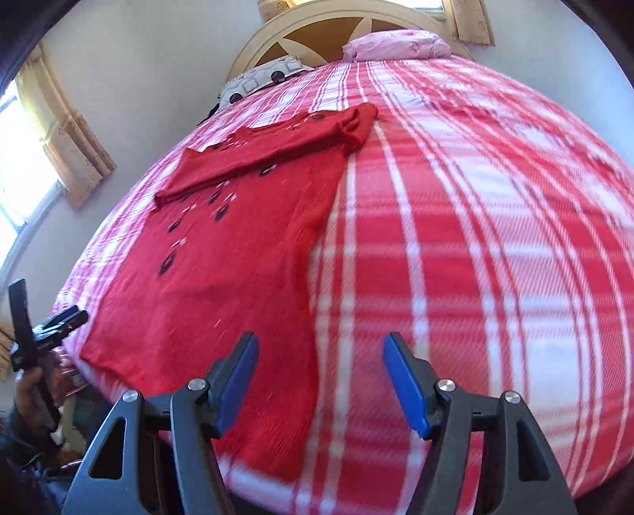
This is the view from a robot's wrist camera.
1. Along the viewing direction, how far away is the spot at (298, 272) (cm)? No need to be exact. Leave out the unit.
16
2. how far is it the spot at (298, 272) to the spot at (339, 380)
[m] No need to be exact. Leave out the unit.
0.07
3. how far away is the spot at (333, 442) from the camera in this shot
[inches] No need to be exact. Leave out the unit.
4
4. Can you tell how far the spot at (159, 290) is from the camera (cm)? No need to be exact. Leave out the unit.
22
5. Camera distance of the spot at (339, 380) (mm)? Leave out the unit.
123
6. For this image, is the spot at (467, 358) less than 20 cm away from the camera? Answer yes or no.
yes
